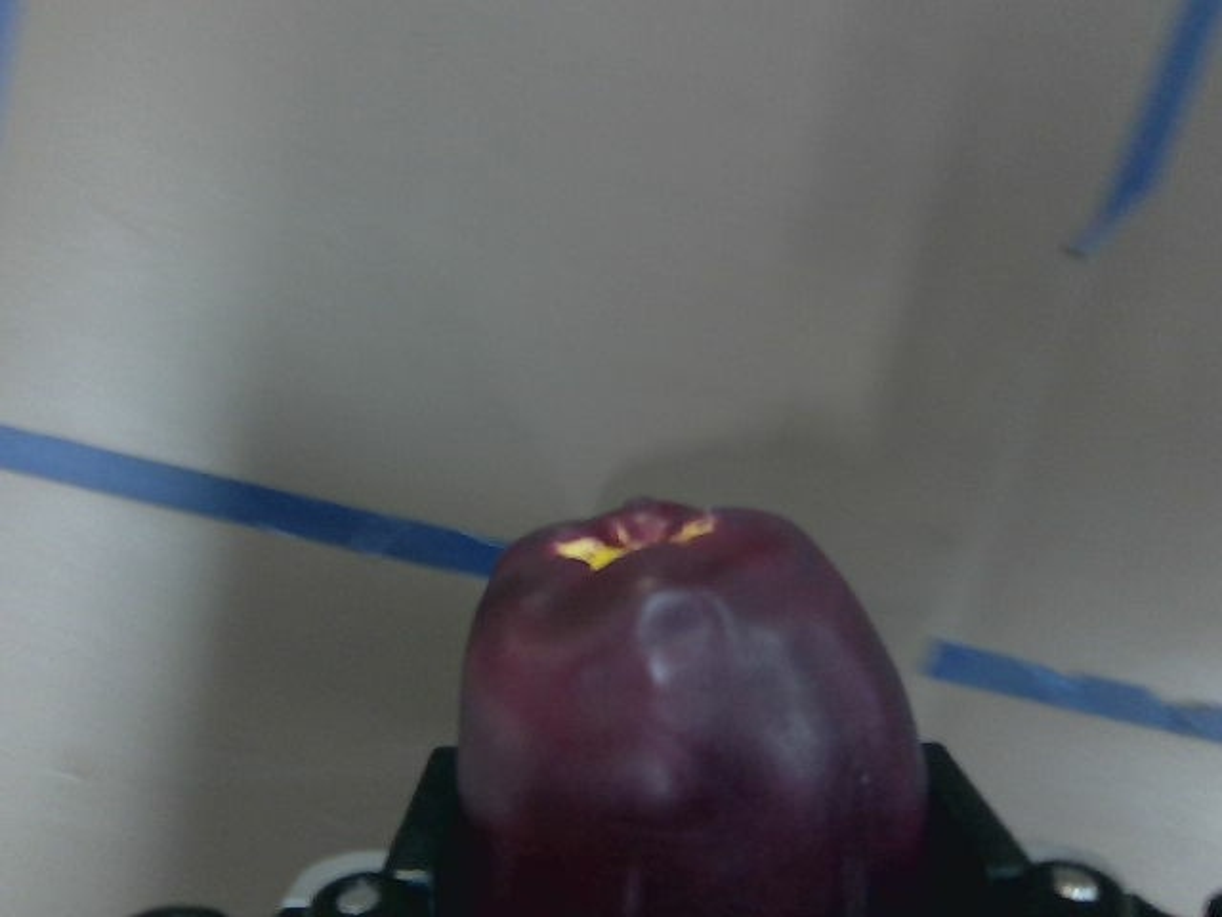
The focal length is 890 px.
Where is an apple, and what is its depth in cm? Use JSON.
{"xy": [690, 744], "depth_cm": 15.4}
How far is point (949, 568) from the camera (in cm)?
21.1
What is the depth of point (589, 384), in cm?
19.9
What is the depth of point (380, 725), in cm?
21.1
